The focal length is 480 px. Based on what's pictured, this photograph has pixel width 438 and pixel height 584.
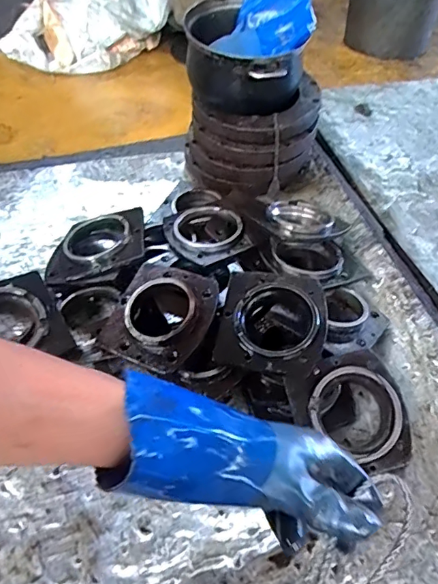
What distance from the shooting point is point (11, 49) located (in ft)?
3.772

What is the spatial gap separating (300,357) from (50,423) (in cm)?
38.9

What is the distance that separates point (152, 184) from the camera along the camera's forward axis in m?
0.947

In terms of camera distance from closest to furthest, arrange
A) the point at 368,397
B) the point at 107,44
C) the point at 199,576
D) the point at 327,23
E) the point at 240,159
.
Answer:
1. the point at 199,576
2. the point at 368,397
3. the point at 240,159
4. the point at 107,44
5. the point at 327,23

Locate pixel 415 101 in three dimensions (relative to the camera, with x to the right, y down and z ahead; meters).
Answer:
(0.478, -0.466, 1.150)

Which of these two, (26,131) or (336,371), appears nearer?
(336,371)

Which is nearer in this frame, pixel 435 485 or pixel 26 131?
pixel 435 485

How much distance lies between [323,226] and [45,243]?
1.575 feet

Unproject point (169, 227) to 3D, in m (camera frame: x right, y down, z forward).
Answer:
(-0.084, -0.109, 0.808)

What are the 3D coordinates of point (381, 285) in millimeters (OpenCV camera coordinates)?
(266, -11, 780)

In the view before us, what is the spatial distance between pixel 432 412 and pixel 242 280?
318 mm

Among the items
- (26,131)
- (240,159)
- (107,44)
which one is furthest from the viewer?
(107,44)

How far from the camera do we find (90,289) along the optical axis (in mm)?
752

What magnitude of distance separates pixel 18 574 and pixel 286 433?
0.366 meters

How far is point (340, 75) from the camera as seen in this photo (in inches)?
51.30

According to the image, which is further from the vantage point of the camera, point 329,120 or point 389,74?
point 389,74

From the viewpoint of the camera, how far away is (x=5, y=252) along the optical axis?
81.6 centimetres

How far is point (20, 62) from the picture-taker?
116.9 centimetres

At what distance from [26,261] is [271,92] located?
0.516m

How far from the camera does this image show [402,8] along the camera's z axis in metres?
1.258

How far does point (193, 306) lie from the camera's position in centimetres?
65.4

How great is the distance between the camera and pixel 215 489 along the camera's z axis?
33.7 cm

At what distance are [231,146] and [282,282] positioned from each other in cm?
31.5
